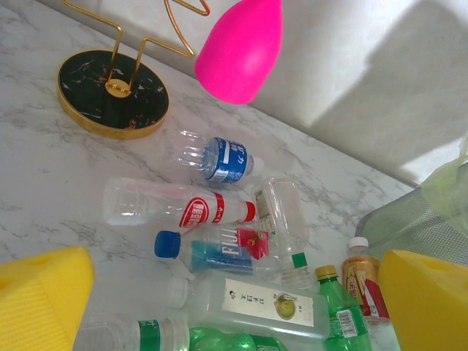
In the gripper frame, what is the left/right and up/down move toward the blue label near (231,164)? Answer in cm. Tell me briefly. Move 0.8 centimeters to the left and 11.5 centimeters down.
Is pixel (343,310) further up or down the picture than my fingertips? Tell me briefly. In the picture, pixel (343,310) appears further down.
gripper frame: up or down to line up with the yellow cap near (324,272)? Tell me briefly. Move down.
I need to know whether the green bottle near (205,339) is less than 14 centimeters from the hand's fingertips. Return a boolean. false
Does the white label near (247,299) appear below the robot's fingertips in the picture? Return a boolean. True.
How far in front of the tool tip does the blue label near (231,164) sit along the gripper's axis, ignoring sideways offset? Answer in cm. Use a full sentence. The forward offset of the blue label near (231,164) from the gripper's fingertips along the approach axis is 29.0 centimeters.
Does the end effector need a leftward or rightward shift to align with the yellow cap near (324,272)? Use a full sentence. In the photo, the yellow cap near (324,272) is found to the right of the gripper.
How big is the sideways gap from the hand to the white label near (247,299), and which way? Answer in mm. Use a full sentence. Lining my fingers up with the white label near (247,299) takes a sideways move of 13 millimeters to the right.
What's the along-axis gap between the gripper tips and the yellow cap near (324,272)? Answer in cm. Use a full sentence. The axial distance from the jaws to the yellow cap near (324,272) is 22.6 centimeters.
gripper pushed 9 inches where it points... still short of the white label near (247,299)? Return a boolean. false
